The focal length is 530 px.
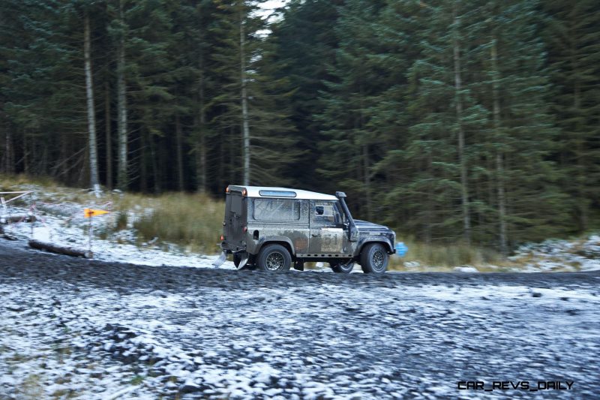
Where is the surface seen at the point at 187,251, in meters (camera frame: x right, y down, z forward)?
(-3.76, 1.72, 17.81)

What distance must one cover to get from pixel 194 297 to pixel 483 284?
20.3 feet

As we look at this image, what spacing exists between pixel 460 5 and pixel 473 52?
2.45 metres

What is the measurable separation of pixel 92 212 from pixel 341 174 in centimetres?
2188

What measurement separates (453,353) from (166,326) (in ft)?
12.6

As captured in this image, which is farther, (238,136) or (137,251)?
(238,136)

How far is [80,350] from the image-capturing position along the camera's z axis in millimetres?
6496

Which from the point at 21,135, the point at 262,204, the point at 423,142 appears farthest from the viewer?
the point at 21,135

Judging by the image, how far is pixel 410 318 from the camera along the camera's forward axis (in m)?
8.18

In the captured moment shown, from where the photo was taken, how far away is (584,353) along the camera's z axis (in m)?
6.39

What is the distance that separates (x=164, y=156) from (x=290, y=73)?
12712mm

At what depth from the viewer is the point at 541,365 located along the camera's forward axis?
5.96 m

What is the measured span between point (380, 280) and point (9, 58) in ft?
104

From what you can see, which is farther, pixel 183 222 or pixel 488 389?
pixel 183 222

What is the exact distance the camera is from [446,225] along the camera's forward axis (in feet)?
84.2

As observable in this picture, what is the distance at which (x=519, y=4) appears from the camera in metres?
25.0

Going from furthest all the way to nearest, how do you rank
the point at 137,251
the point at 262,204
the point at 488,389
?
the point at 137,251
the point at 262,204
the point at 488,389

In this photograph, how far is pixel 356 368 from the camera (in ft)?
19.3

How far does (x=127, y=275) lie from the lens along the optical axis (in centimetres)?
1187

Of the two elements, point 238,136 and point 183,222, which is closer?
point 183,222

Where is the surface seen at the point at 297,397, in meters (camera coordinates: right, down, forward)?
(-0.02, 1.86, 5.04)

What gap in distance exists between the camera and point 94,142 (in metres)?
28.8

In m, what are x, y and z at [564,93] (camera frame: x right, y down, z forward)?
(14.13, -5.69, 28.58)
